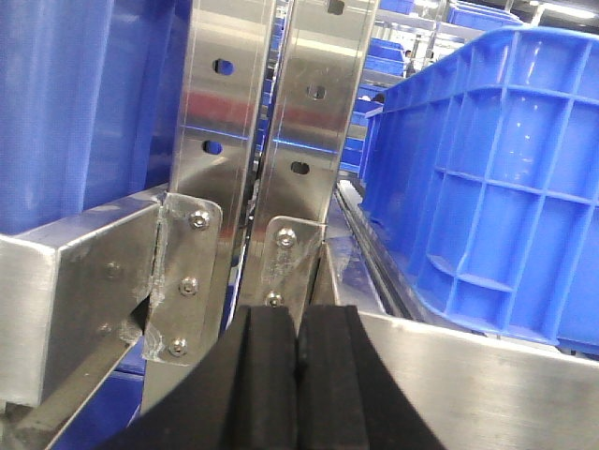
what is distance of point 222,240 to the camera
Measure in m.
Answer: 0.311 metres
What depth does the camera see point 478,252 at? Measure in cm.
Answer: 26.4 centimetres
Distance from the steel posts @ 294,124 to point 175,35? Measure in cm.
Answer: 11.0 centimetres
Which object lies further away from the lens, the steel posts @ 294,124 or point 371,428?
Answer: the steel posts @ 294,124
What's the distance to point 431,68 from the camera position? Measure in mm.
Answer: 378 millimetres
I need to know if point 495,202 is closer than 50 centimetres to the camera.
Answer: yes
